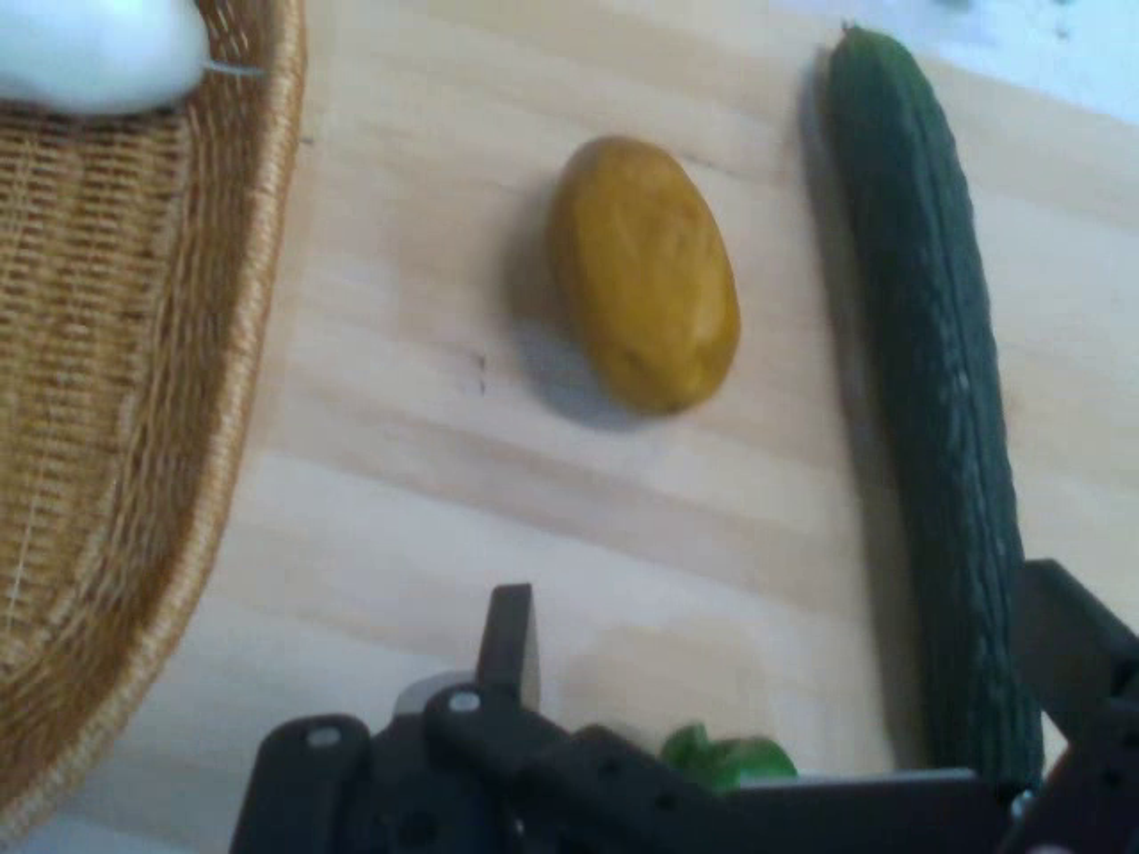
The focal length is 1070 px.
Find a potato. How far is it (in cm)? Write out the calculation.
Position in the image: (645, 274)
Edge pixels: (599, 140), (688, 408)
Apparent span = sqrt((688 - 599)**2 + (408 - 140)**2) = 282 px
Real span ~ 9.0 cm
Depth = focal length * real span / apparent span = 1070 * 9.0 / 282 = 34.1 cm
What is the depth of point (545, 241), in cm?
37.9
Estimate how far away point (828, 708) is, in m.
0.355
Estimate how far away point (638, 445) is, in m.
0.367
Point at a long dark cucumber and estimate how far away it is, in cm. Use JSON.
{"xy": [929, 390], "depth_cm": 34.9}
